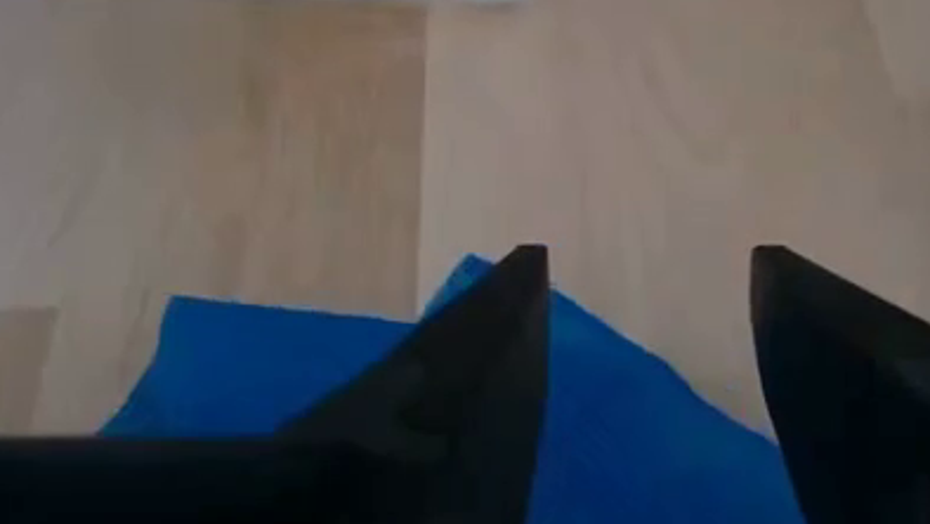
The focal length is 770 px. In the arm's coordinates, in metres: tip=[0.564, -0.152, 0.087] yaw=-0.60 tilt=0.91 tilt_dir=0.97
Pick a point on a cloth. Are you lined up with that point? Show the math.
Cloth: at (662, 487)
Spot straight below the gripper: (627, 404)
Offset right in the picture: about 0.007 m
Offset up in the picture: about -0.017 m
Picture right, in the arm's axes = (cos(yaw), sin(yaw)) = (cos(-0.60), sin(-0.60)) = (0.825, -0.565)
Picture up, in the arm's axes = (-sin(yaw), cos(yaw)) = (0.565, 0.825)
Move = offset right * picture right + offset up * picture up = 0.007 * (0.825, -0.565) + (-0.017) * (0.565, 0.825) = (-0.004, -0.018) m
Target = tip + move = (0.564, -0.152) + (-0.004, -0.018) = (0.560, -0.170) m
Length of the move = sqrt((-0.004)^2 + (-0.018)^2) = 0.018 m
Lined up (within 0.02 m)? 0.018 < 0.02, so yes
